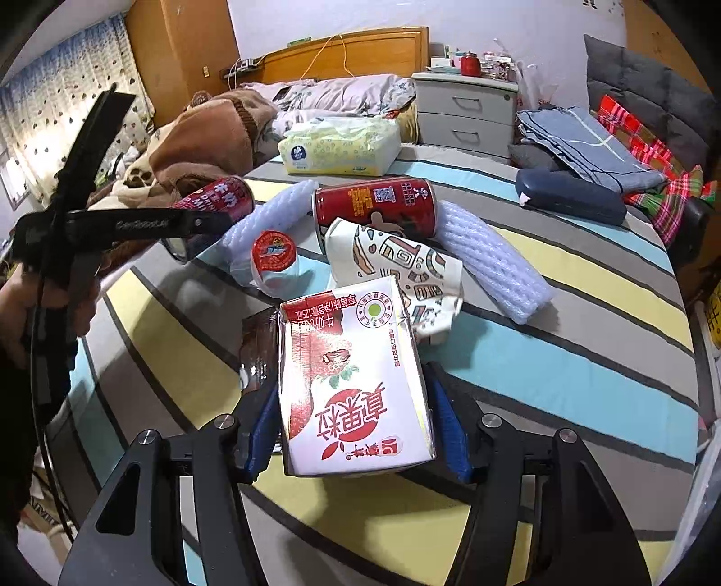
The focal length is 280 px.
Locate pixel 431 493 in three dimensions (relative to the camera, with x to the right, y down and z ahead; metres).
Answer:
(0.035, 0.088, 0.099)

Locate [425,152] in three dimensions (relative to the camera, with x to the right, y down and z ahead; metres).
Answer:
(0.096, -0.196, 0.327)

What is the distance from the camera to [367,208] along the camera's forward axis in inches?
7.02

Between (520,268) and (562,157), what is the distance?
0.471 metres

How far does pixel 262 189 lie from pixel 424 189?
227mm

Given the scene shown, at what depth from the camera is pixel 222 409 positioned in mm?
139

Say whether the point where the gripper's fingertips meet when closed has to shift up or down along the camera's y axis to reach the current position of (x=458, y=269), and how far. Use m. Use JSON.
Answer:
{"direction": "up", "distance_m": 0.051}

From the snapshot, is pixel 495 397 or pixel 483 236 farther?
pixel 483 236

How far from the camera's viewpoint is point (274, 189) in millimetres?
314

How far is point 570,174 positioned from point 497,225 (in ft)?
1.258

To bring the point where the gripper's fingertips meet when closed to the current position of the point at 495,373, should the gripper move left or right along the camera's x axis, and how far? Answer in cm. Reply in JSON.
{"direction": "right", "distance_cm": 7.6}

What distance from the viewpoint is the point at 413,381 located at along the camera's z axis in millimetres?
87

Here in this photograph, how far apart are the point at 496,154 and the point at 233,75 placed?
1.772 meters

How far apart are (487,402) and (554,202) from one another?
0.221 meters

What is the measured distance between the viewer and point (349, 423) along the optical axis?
8.4 centimetres

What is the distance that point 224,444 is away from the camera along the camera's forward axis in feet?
0.215

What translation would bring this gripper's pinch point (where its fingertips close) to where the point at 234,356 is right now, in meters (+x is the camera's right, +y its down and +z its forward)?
(-0.077, 0.000, 0.034)

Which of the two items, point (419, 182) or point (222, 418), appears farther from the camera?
point (419, 182)

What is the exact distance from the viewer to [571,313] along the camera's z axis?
5.76 inches

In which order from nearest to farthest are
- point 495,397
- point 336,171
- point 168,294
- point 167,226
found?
point 495,397 → point 167,226 → point 168,294 → point 336,171

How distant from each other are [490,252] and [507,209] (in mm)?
110

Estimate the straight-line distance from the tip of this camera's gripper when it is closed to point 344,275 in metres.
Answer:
0.065

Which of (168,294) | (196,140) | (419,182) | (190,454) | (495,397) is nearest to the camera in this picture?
(190,454)

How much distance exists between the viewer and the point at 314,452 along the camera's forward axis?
0.266ft

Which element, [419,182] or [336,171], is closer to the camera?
[419,182]

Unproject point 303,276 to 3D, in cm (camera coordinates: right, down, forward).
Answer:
(-3.7, -1.6, 20.3)

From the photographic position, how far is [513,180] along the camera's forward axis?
0.264 metres
